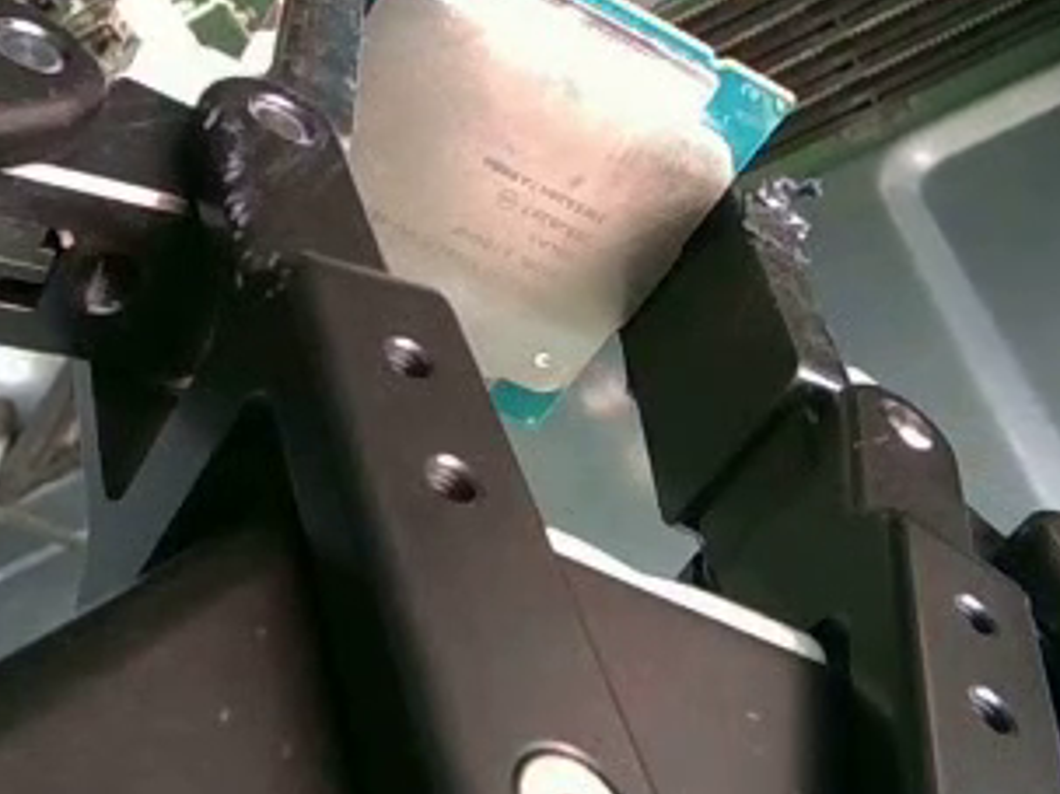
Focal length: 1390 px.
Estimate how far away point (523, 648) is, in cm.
7.0
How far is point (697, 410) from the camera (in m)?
0.135
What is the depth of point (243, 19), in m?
0.280
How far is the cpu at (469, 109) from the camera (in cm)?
15.1
